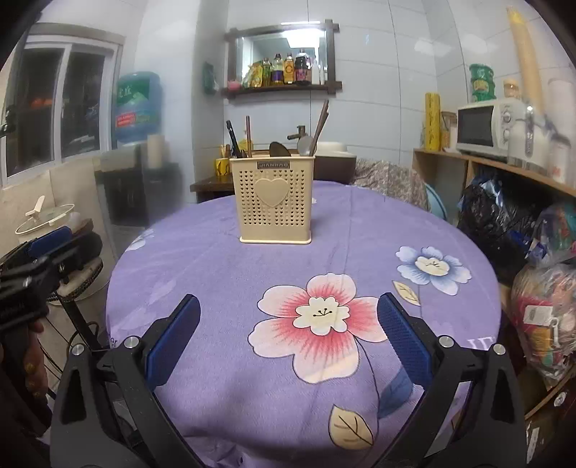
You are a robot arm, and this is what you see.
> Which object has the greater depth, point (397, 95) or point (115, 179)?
Point (397, 95)
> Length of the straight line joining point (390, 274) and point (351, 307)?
Approx. 99 millimeters
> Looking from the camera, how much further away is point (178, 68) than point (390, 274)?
Approx. 555 millimeters
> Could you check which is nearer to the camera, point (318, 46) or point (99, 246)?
Point (99, 246)
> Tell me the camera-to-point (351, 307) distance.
Approx. 242 millimeters
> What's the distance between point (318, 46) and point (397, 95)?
Approx. 612 millimeters
